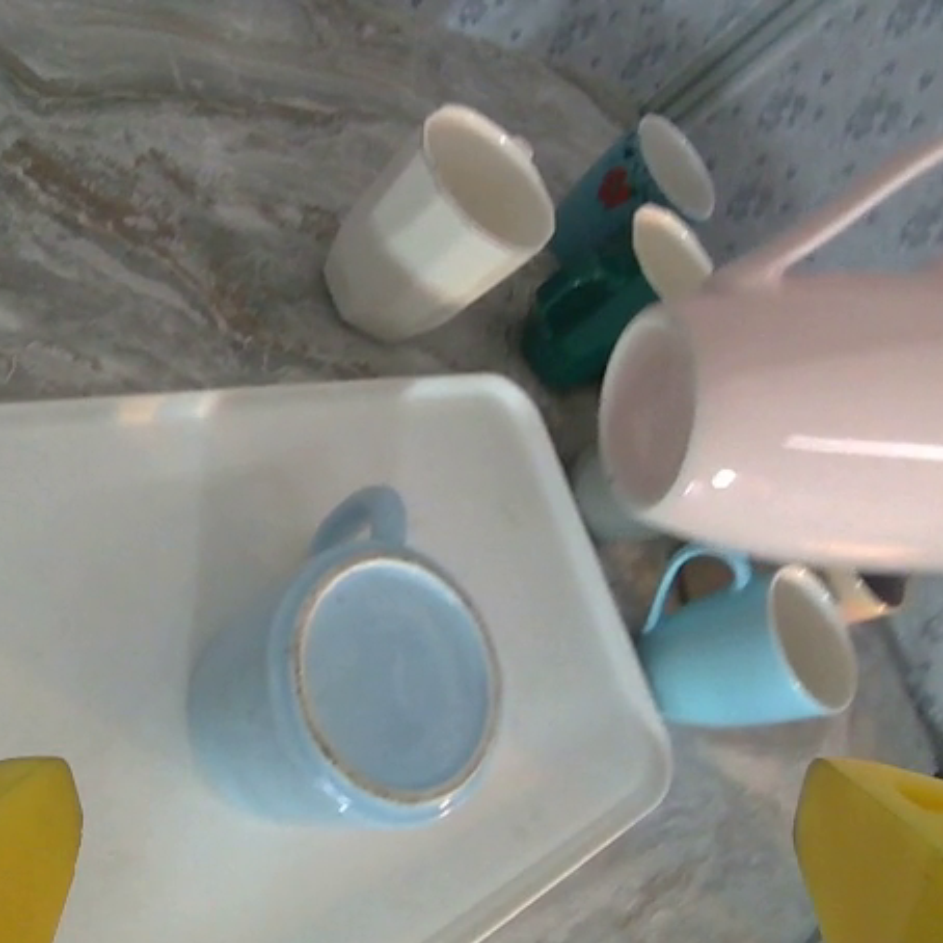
1. Versus the light blue mug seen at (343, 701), is the white rectangular tray seen at (25, 566) further right or further left in the image?
left
2. Is the measured width of the light blue mug below 6 inches?
yes
